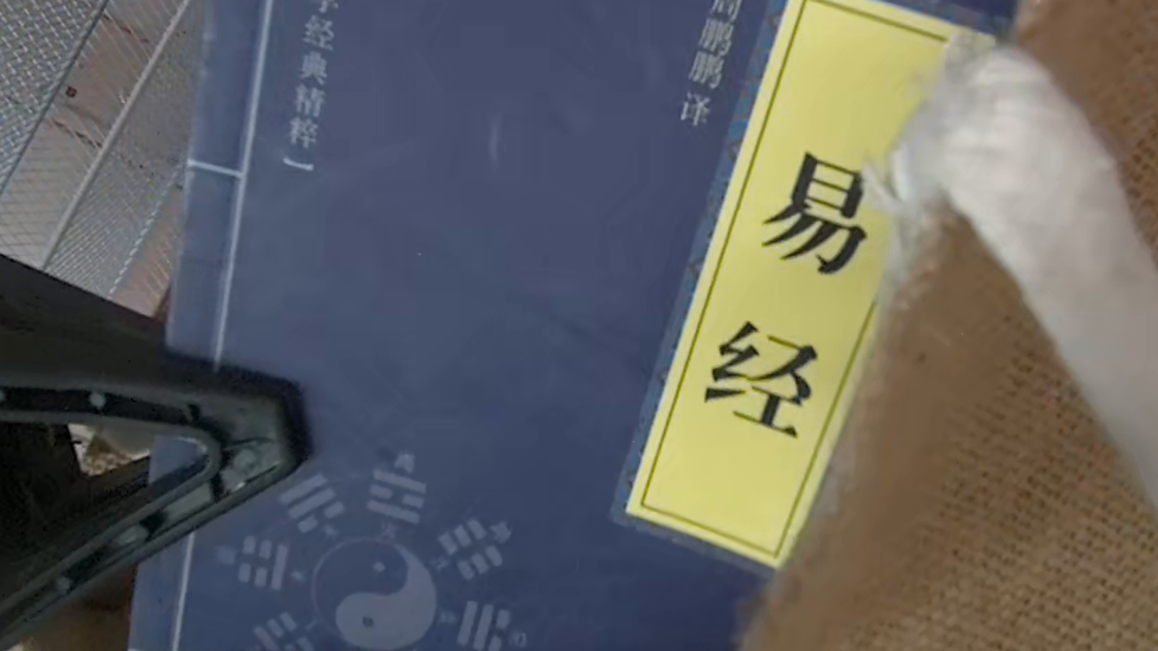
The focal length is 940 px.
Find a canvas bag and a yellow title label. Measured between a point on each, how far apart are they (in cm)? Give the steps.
Canvas bag: at (995, 650), depth ≈ 15.5 cm
Yellow title label: at (755, 383), depth ≈ 14.5 cm
Gap across the image ≈ 6.0 cm
Depth gap = 15.5 - 14.5 = 1.0 cm
Total distance = √(gap across the image² + depth gap²) = √(6.0² + 1.0²) = 6.1 cm
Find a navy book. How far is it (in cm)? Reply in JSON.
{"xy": [578, 24], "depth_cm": 12.9}
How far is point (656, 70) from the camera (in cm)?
13.2
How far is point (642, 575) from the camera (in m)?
0.154
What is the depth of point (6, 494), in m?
0.149
